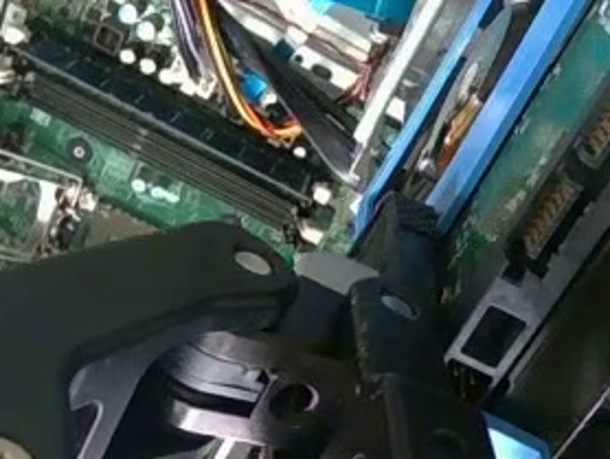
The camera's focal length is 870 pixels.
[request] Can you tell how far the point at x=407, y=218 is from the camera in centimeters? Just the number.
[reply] 15.5
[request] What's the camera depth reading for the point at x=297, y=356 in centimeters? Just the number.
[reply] 10.9
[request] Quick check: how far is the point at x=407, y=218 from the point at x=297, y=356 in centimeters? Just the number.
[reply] 5.3
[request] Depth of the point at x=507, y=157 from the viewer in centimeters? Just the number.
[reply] 14.3
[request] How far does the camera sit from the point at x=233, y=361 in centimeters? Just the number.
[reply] 11.0
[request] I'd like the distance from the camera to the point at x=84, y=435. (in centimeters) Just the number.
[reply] 9.3
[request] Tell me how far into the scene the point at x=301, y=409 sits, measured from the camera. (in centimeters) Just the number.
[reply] 10.8
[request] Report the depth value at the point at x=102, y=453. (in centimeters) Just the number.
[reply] 9.6
